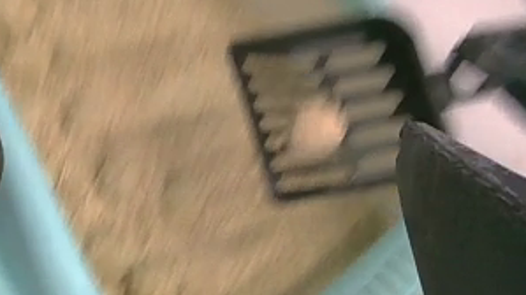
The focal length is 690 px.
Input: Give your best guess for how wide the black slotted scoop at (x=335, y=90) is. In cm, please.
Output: Approximately 10.4 centimeters.
